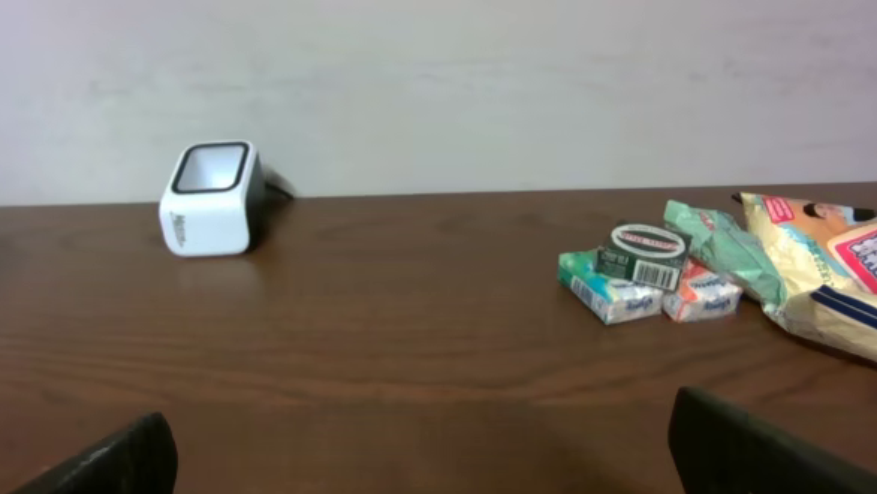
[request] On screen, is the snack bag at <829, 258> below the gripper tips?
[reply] No.
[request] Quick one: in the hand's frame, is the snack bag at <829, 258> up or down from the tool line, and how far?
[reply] Down 7.8 cm.
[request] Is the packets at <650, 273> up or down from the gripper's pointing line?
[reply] Down.
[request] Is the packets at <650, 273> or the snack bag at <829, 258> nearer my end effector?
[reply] The packets.
